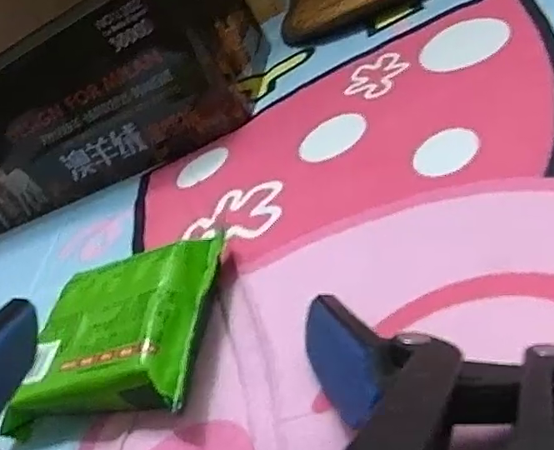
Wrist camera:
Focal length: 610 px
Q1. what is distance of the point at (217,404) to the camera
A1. 16 centimeters

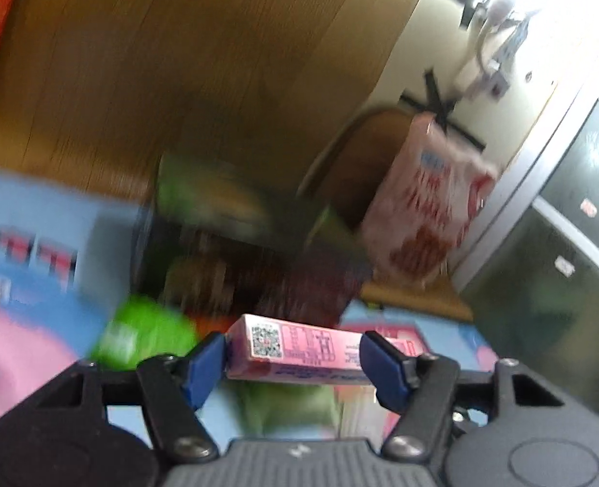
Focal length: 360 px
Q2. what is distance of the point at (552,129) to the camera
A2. 57 centimeters

